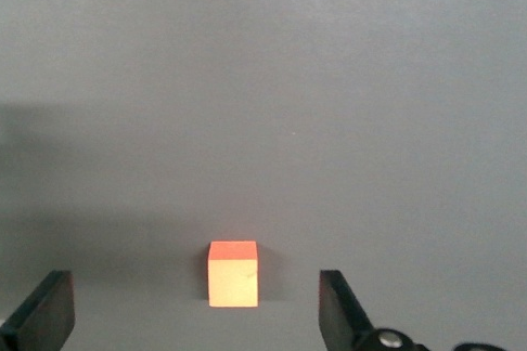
**Question:** gripper aperture needed for the orange block, in metres?
**Answer:** Approx. 0.061 meters

